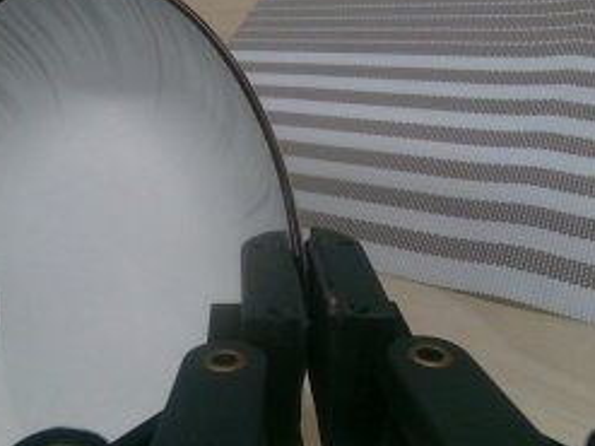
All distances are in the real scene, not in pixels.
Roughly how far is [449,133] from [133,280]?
0.190m

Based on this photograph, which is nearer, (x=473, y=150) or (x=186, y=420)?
(x=186, y=420)

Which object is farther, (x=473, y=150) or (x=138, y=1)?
(x=473, y=150)

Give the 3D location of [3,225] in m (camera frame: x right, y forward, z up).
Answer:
(-0.105, 0.178, -0.001)

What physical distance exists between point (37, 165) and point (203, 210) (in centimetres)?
6.9

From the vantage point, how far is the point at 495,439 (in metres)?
0.056

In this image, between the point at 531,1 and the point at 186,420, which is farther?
the point at 531,1

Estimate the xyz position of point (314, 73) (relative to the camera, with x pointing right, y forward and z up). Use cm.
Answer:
(1.0, 34.5, 9.7)

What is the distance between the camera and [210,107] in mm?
140

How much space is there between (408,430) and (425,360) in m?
0.011

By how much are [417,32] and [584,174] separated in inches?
5.73

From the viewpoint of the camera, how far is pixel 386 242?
254 mm

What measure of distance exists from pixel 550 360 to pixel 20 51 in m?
0.219

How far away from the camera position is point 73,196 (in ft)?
0.563

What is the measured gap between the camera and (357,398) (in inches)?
3.03

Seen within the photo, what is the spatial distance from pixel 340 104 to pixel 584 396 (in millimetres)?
197

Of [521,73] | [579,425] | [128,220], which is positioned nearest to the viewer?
[128,220]

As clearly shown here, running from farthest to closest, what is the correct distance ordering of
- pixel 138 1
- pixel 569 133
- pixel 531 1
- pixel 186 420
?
pixel 531 1, pixel 569 133, pixel 138 1, pixel 186 420

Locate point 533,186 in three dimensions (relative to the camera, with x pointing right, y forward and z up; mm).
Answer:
(108, 252, 16)

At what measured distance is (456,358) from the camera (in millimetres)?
71

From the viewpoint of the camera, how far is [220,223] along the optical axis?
0.148 metres

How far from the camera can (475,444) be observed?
0.183 feet

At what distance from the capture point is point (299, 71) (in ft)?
1.149
